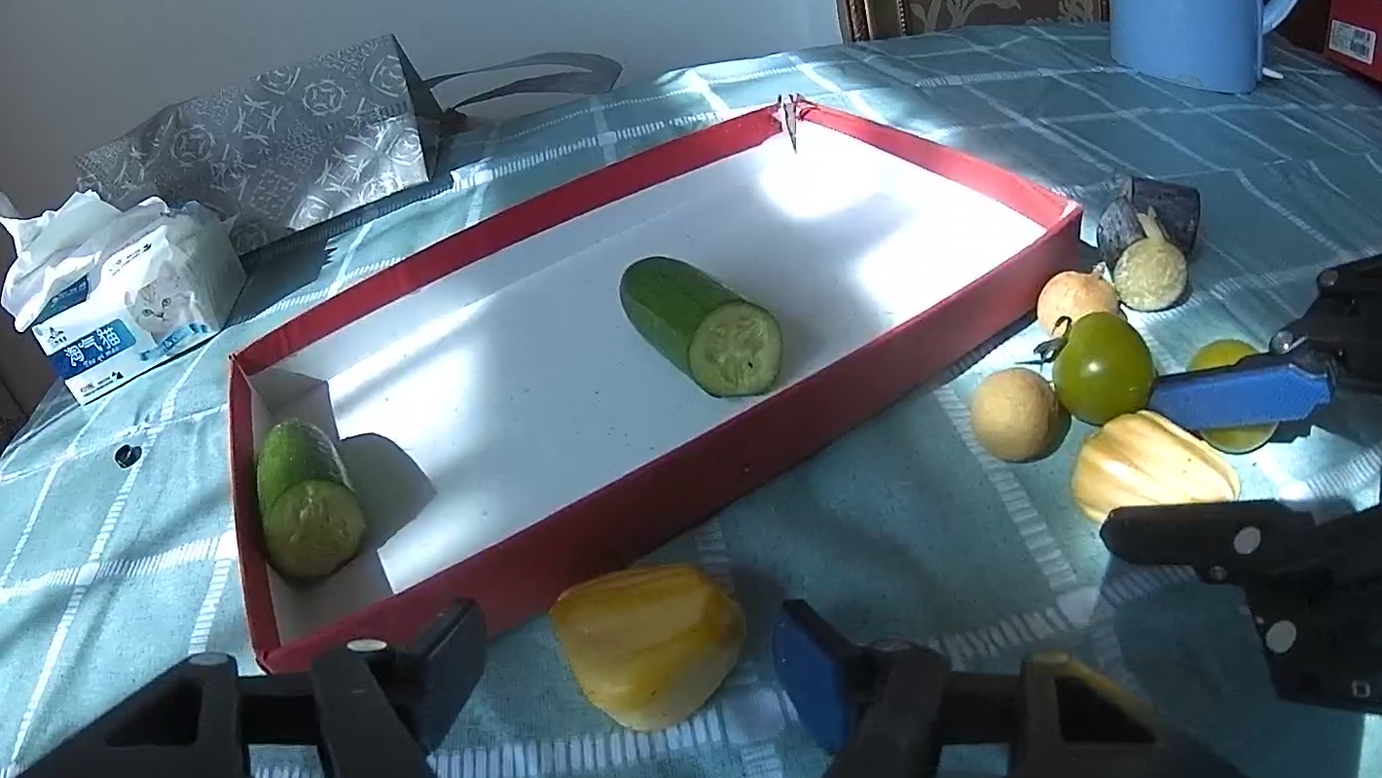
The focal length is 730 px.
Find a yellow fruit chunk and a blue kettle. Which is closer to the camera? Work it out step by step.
Yellow fruit chunk: pixel (645, 637), depth ≈ 15.2 cm
Blue kettle: pixel (1159, 35), depth ≈ 41.3 cm
Comparison: 15.2 < 41.3
Answer: yellow fruit chunk
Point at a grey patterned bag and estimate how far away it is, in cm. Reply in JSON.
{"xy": [315, 140], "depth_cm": 46.7}
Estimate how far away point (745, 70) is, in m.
0.567
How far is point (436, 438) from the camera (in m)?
0.260
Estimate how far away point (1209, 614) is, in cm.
13.8
